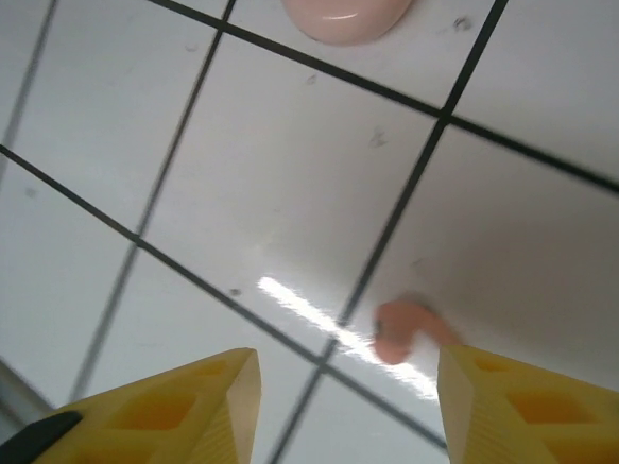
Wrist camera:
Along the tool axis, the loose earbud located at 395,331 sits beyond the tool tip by 5 cm.
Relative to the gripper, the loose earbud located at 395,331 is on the right.
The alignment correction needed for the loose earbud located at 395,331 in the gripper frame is 2 cm to the right and 3 cm down.
